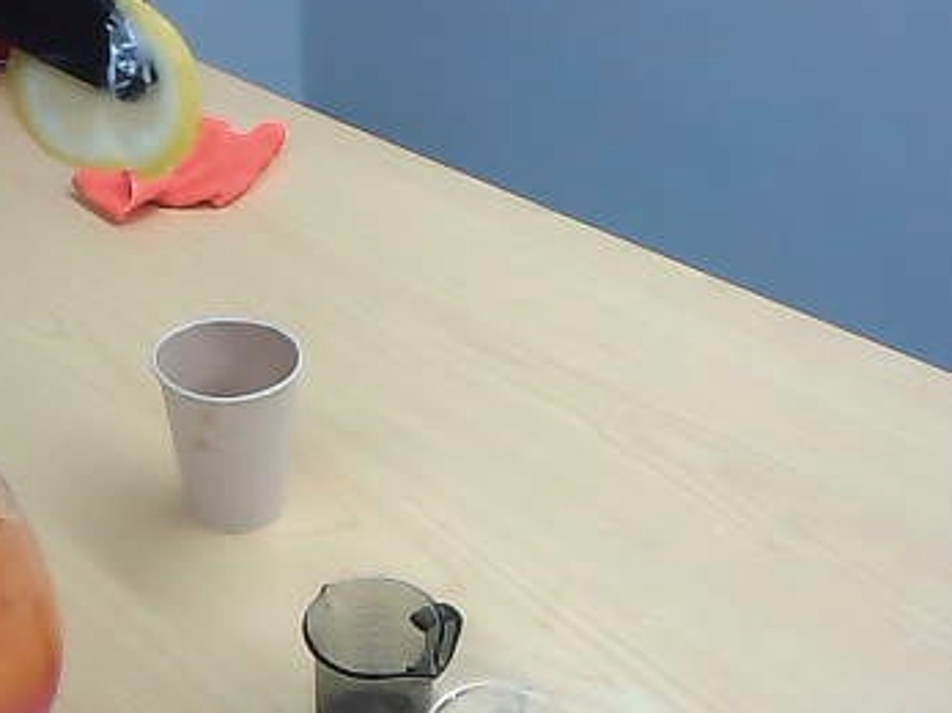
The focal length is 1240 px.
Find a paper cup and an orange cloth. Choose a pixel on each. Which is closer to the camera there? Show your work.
Paper cup: at (229, 368), depth ≈ 66.3 cm
Orange cloth: at (229, 157), depth ≈ 99.5 cm
Depths: 66.3 < 99.5
Answer: paper cup
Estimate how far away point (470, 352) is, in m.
0.810
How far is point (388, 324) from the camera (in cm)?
83.6
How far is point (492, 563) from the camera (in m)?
0.643
